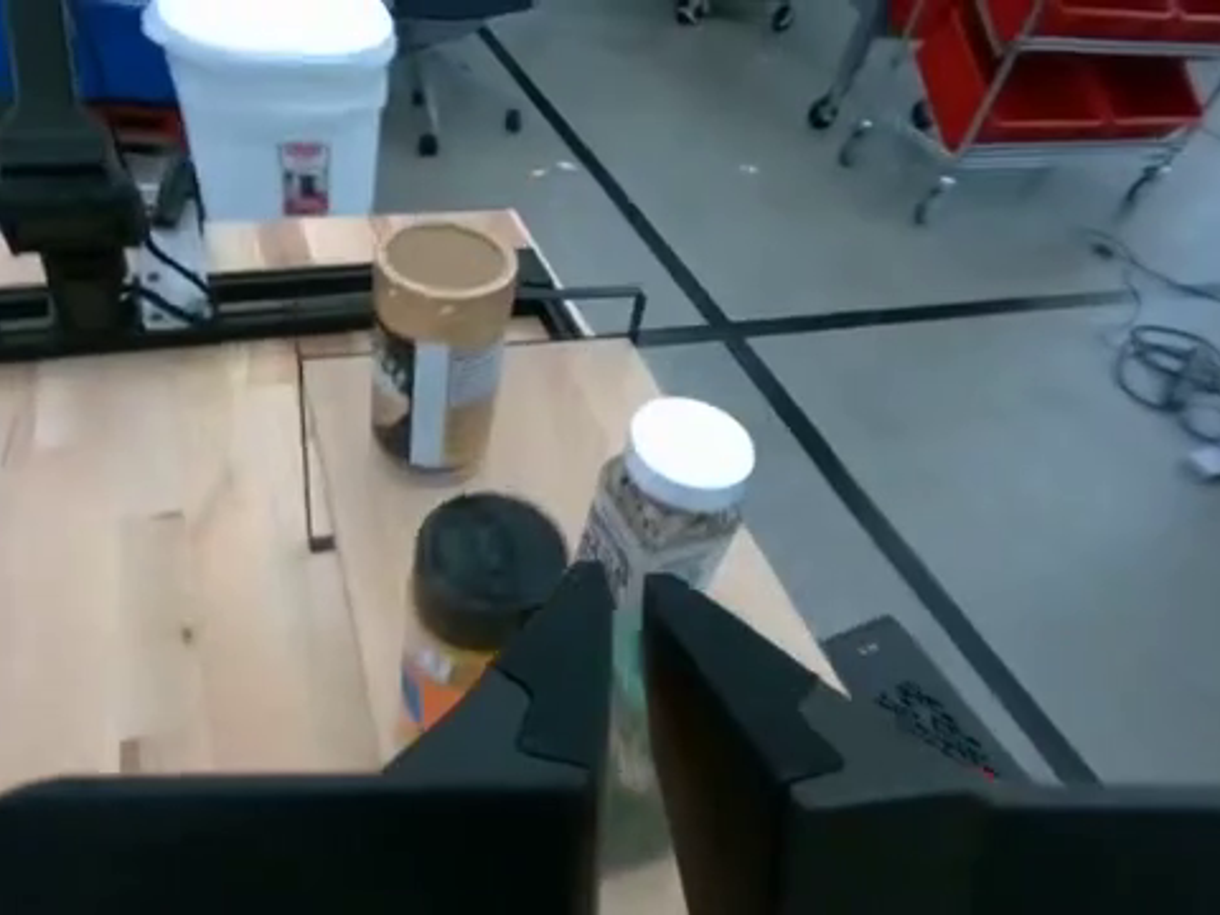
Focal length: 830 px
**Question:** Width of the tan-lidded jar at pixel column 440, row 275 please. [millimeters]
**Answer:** Probably around 53 millimeters.

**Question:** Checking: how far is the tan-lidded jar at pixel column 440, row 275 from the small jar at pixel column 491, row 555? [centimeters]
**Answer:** My estimate is 14.6 centimeters.

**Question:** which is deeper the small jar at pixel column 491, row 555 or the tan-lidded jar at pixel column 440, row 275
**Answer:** Farther: the tan-lidded jar

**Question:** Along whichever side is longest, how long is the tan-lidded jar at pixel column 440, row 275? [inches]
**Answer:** 4.3 inches, roughly.

